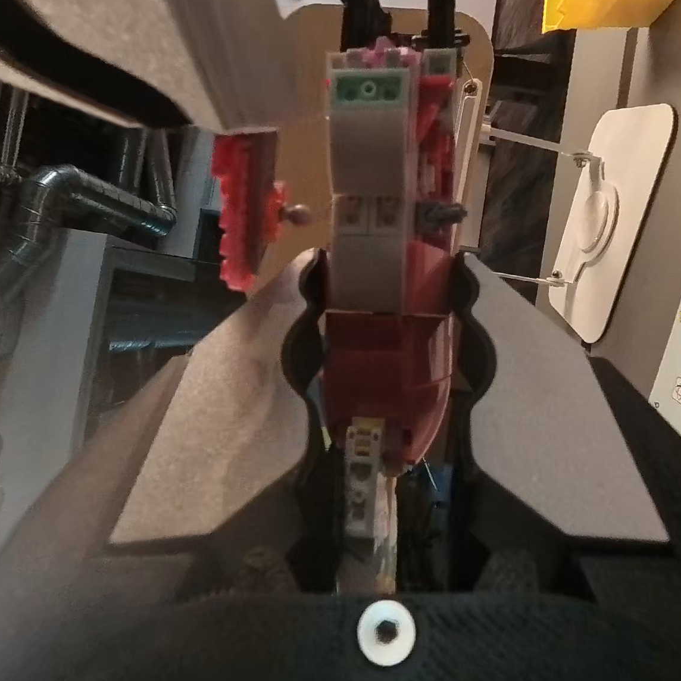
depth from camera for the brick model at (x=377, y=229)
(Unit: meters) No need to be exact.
It's roughly 0.10 m from the lens.

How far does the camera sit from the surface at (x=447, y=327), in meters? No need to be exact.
Roughly 0.12 m from the viewpoint.

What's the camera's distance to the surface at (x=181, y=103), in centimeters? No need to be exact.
It's 7 cm away.

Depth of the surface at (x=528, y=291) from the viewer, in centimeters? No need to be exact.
I'd estimate 265 cm.

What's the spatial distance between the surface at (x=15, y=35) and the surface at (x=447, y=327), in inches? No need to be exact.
Around 4 in, point to point.

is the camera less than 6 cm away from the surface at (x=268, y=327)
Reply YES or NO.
NO

